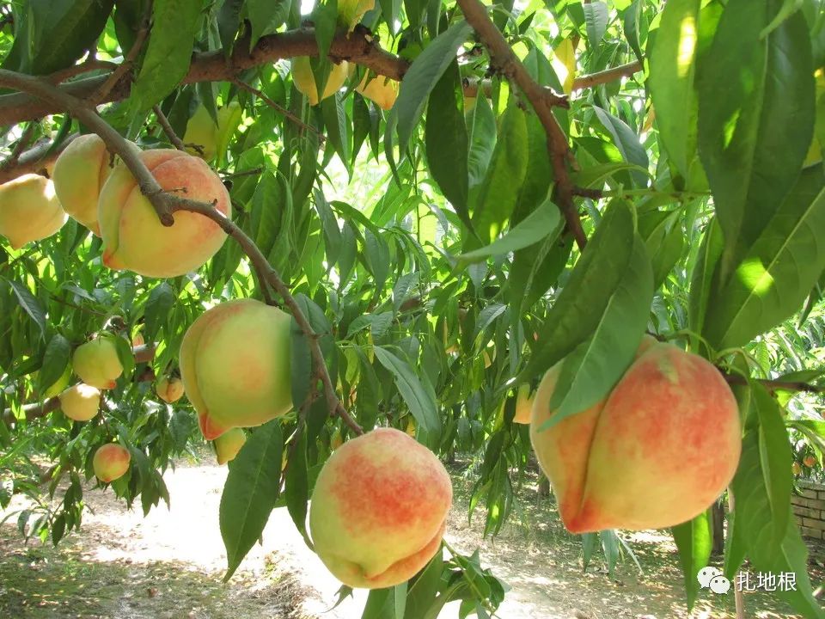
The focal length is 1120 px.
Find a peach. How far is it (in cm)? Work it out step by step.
Position in the image: (642, 444)
Endpoints: (554, 487), (735, 399)
Apparent span = √((735 - 554)² + (487 - 399)²) = 201 px
Physical span ≈ 7.8 cm
Depth = focal length · physical span / apparent span = 1120 · 7.8 / 201 = 43.5 cm
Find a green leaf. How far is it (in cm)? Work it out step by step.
Position in the image: (608, 340)
Endpoints: (549, 425), (649, 257)
Apparent span = √((649 - 549)² + (425 - 257)²) = 196 px
Physical span ≈ 7.4 cm
Depth = focal length · physical span / apparent span = 1120 · 7.4 / 196 = 42.3 cm
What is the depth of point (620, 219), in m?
0.44
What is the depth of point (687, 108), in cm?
42.6
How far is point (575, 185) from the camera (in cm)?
50.0
